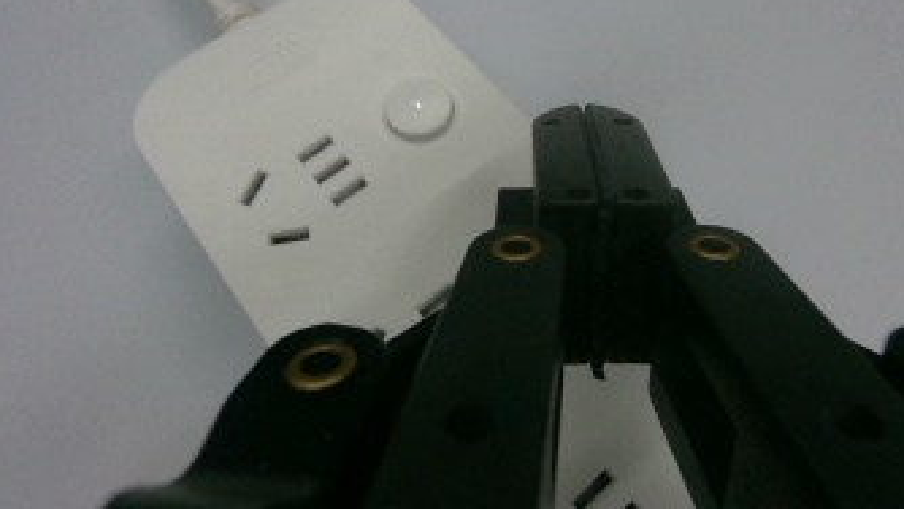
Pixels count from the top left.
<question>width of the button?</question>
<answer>The width of the button is 1.5 cm.</answer>
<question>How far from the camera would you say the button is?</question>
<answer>The button sits 12.8 cm from the camera.</answer>
